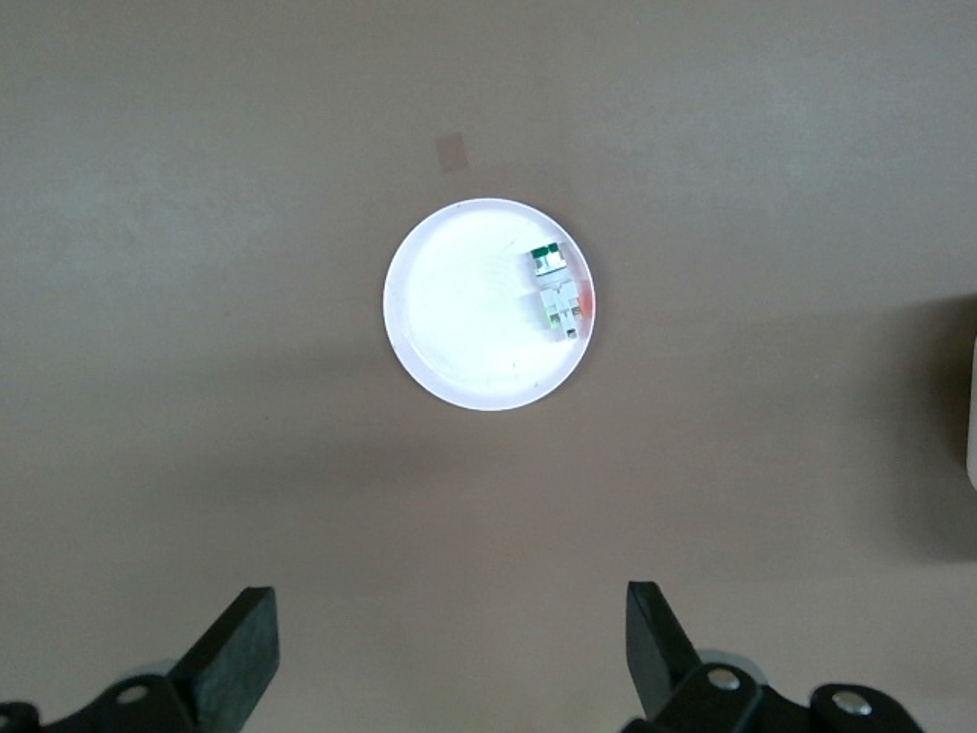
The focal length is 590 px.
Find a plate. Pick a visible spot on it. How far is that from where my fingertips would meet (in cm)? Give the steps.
Where the fingertips would meet: at (456, 596), depth ≈ 16.4 cm
Plate: at (469, 332), depth ≈ 53.4 cm
Ahead = object depth - fingertip depth = 53.4 - 16.4 = 37.0 cm
Right of the fingertips ≈ -1.1 cm
Down from the fingertips ≈ -9.9 cm
Straight-line distance = sqrt(ahead^2 + right^2 + down^2) = sqrt(37.0^2 + (-1.1)^2 + (-9.9)^2) = 38.3 cm
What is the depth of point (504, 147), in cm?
50.1
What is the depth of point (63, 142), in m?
0.519
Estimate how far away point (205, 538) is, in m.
0.596
